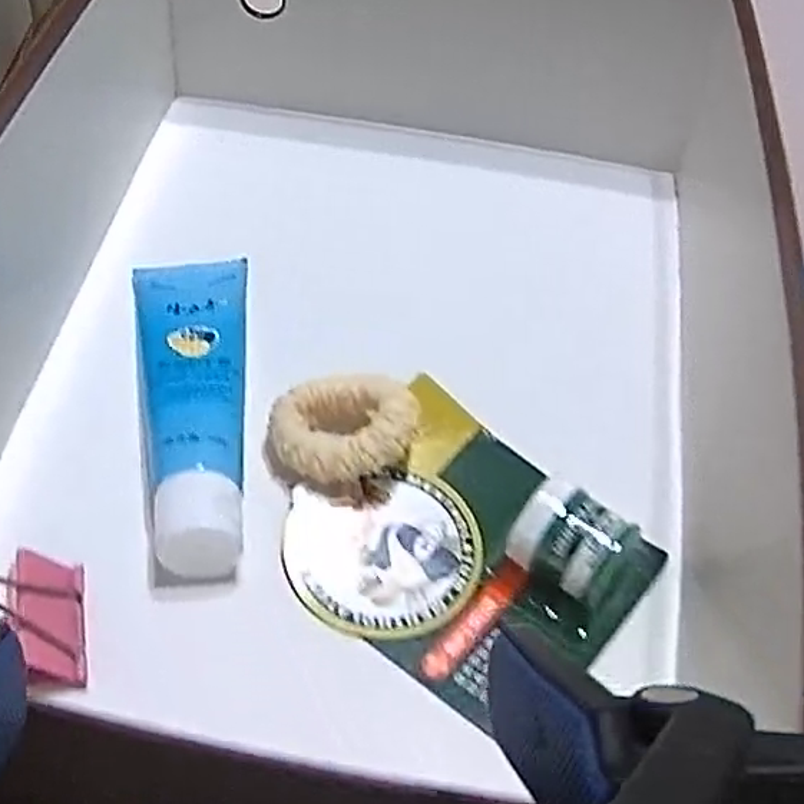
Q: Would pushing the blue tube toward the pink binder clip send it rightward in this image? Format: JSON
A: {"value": "no"}
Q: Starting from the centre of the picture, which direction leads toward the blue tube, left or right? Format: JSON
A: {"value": "left"}
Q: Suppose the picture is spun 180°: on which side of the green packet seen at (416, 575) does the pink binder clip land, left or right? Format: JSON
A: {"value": "right"}
